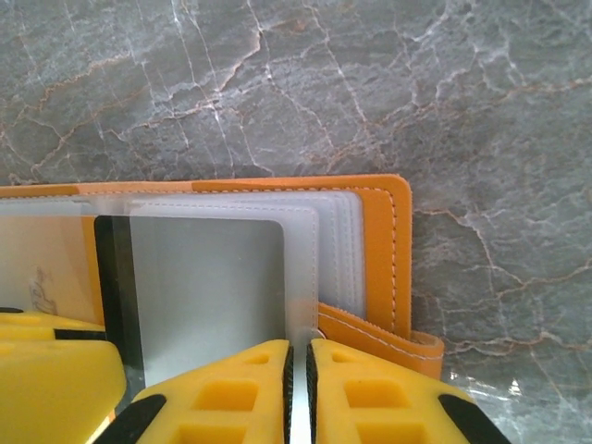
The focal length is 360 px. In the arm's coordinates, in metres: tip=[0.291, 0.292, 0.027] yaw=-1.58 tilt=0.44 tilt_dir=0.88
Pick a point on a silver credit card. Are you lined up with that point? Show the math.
Silver credit card: pixel (208, 296)
Going straight down, the gripper lands at: (302, 353)
Gap right in the image ≈ -0.027 m
Gap up in the image ≈ 0.013 m
Image right, in the arm's axes = (cos(yaw), sin(yaw)) = (cos(-1.58), sin(-1.58)) = (-0.009, -1.000)
Image up, in the arm's axes = (-sin(yaw), cos(yaw)) = (1.000, -0.009)
Move = gap right · image right + gap up · image up = -0.027 · (-0.009, -1.000) + 0.013 · (1.000, -0.009) = (0.013, 0.027) m
Goal = tip + move = (0.291, 0.292) + (0.013, 0.027) = (0.304, 0.319) m
Length of the move = √(0.013² + 0.027²) = 0.030 m
Lined up (within 0.02 m)? 0.030 ≥ 0.02, so no
